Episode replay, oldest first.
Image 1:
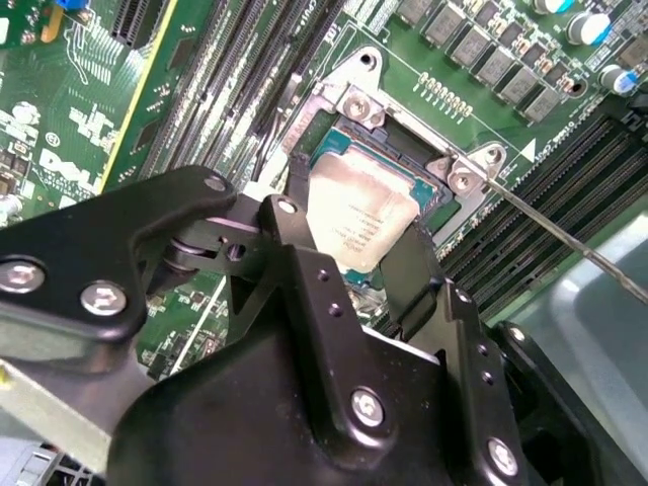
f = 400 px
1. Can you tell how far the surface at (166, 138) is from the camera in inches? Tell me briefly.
Looks like 5.7 in.
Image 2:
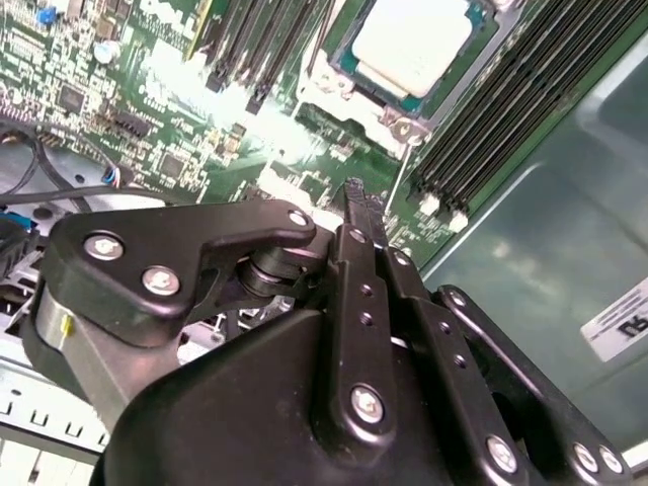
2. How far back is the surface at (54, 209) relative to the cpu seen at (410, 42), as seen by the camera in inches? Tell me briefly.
Around 3.1 in deeper.
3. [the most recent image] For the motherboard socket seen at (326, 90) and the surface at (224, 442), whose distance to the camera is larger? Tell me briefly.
My answer is the motherboard socket seen at (326, 90).
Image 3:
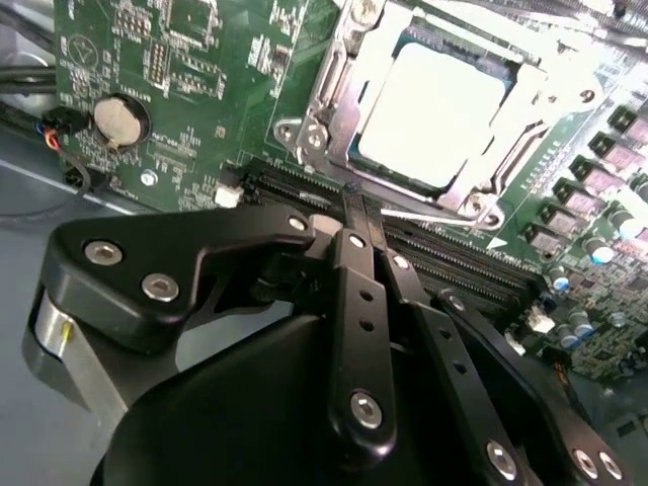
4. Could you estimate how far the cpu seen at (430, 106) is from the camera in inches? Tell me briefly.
About 5.5 in.
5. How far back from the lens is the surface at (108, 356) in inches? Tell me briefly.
The depth is 2.6 in.
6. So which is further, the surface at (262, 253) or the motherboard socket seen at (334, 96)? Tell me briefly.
The more distant is the motherboard socket seen at (334, 96).
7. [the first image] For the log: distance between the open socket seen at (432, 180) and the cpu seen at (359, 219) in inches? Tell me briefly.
Somewhere around 1.2 in.
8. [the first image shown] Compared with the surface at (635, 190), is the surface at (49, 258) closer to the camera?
Yes
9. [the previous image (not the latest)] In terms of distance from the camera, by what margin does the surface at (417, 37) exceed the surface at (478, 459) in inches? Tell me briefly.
Looks like 4.6 in.
